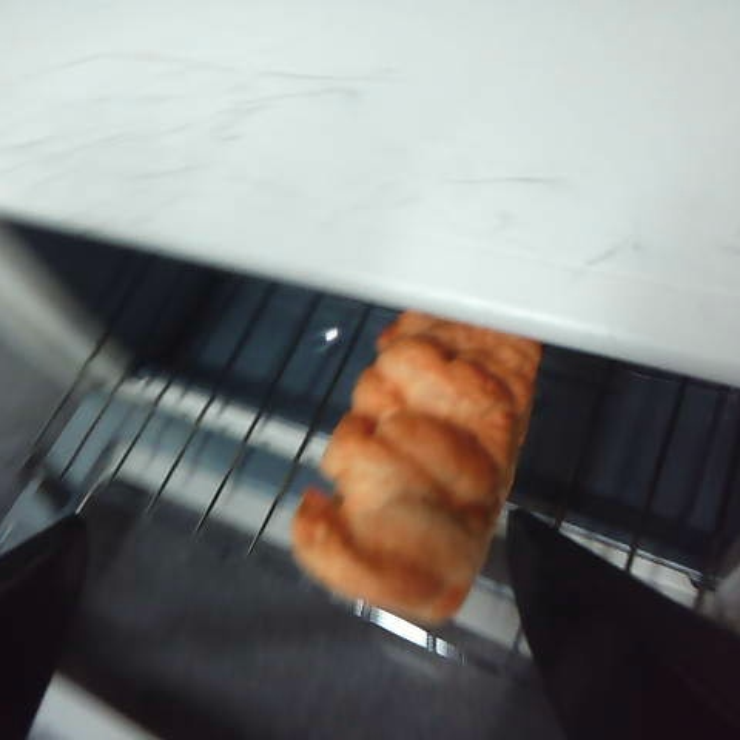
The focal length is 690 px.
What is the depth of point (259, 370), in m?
0.352
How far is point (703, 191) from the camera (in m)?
0.120
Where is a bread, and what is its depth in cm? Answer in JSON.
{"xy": [418, 461], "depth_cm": 19.8}
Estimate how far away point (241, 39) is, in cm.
18.2
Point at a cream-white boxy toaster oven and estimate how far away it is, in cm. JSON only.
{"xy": [188, 201], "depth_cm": 15.9}
